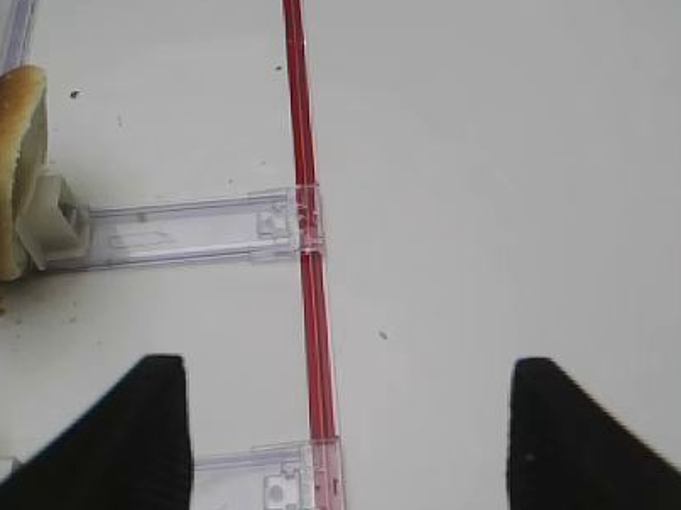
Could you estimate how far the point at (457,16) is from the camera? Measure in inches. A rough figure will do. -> 19 inches.
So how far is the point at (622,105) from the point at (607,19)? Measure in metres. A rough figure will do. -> 0.07 metres.
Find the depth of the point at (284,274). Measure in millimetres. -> 391 millimetres.
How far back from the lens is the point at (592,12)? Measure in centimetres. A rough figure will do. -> 47 centimetres.
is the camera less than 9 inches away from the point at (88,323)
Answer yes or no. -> No.
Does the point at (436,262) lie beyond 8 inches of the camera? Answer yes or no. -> Yes.
